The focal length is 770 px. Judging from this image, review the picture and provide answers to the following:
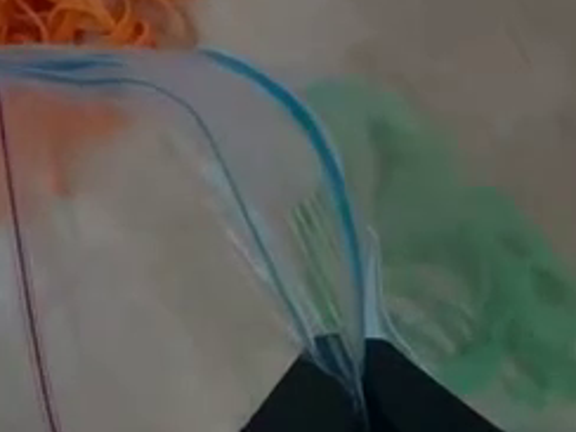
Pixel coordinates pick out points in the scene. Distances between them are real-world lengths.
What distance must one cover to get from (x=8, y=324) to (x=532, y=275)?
22.1 cm

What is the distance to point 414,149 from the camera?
26.8 cm

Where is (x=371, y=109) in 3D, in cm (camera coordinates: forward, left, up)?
(27.3, -2.9, 3.7)

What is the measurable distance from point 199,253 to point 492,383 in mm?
119

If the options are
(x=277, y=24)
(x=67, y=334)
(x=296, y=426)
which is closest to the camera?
(x=296, y=426)

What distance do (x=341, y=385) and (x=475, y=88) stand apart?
0.638ft

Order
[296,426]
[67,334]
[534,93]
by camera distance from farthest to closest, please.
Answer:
1. [67,334]
2. [534,93]
3. [296,426]

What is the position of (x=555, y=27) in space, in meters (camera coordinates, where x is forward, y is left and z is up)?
(0.250, -0.086, 0.061)

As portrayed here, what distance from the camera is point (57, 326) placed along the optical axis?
326mm

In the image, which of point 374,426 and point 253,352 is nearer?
point 374,426

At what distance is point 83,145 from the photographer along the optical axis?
0.31 meters

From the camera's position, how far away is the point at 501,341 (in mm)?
261

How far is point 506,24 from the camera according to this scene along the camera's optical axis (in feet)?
0.84

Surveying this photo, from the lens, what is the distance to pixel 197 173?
11.70 inches

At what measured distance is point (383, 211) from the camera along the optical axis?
0.27 meters

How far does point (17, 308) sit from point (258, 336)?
11.4 cm

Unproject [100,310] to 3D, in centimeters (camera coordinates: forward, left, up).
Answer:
(31.7, 7.8, -3.9)

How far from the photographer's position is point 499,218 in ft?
0.85

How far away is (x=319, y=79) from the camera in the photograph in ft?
0.91

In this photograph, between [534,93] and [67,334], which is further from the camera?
[67,334]

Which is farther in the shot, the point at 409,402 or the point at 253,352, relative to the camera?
the point at 253,352

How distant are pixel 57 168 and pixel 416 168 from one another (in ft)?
0.49

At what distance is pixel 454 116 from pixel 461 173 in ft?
0.06
